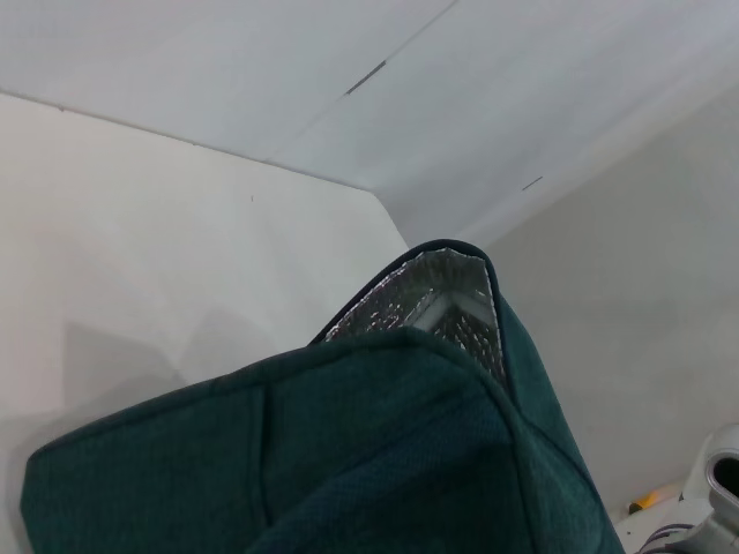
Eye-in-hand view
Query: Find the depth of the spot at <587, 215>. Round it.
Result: Somewhere near 1.5 meters.
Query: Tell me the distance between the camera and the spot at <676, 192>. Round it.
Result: Around 1.4 meters.
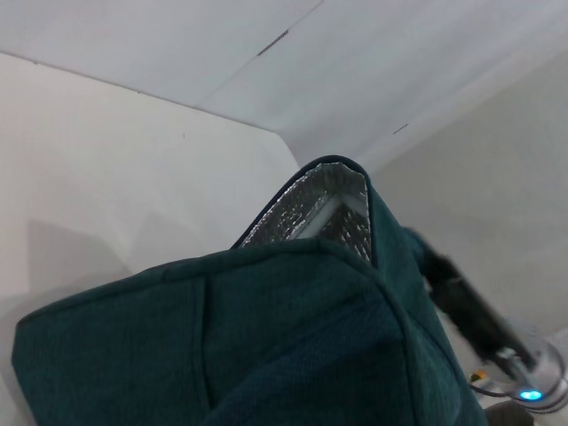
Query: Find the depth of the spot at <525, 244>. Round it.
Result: Somewhere near 1.5 meters.
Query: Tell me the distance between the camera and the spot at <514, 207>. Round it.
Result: Around 1.5 meters.
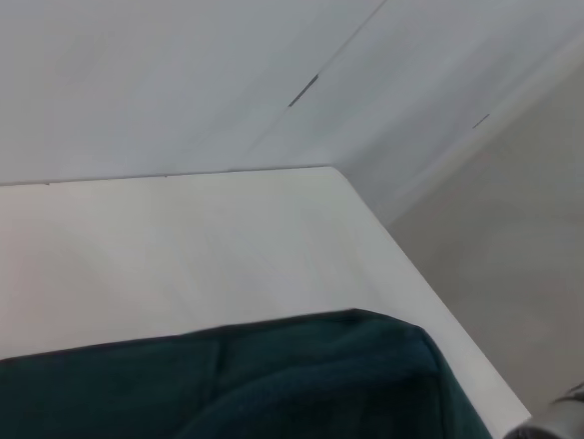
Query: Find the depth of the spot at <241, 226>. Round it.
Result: Somewhere near 0.6 meters.
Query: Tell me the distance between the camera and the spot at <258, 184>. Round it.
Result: Around 0.7 meters.
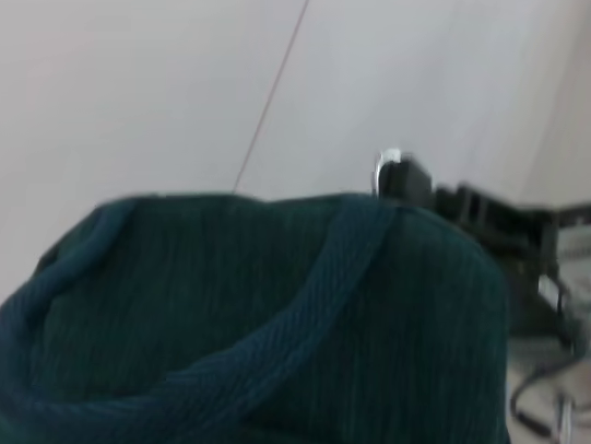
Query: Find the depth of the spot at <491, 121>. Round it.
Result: Somewhere near 1.2 meters.
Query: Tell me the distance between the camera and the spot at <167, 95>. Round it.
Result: Around 0.6 meters.
